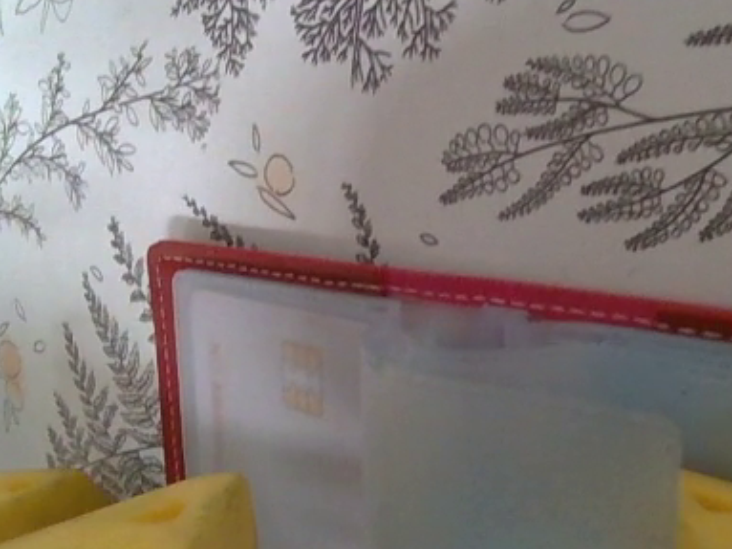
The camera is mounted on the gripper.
1. camera to point (375, 417) distance pls
about 11.7 centimeters
2. How far is point (646, 299) to point (700, 199)?
about 1.4 centimeters
3. Farther one, point (541, 477) or point (132, 435)?
point (132, 435)
4. What's the depth to point (646, 299)?
about 9.2 centimeters
5. Camera distance of point (530, 461)?
about 10.2 centimeters
6. Where along the depth axis is point (700, 199), counting from the camera?
about 8.6 centimeters
7. Distance of point (132, 435) relative to point (530, 461)?
about 11.0 centimeters
